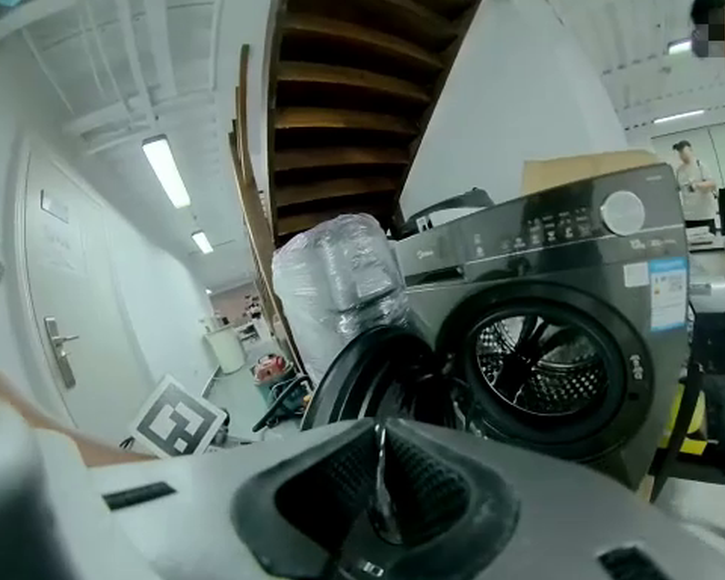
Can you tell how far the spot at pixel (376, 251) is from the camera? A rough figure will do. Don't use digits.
One hundred ten centimetres
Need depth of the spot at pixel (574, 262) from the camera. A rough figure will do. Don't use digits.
Twenty-seven centimetres
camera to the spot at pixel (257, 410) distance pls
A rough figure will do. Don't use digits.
One hundred seventy-nine centimetres
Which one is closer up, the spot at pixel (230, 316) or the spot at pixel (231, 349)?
The spot at pixel (231, 349)
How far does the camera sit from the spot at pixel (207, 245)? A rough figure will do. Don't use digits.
Three hundred sixty-one centimetres
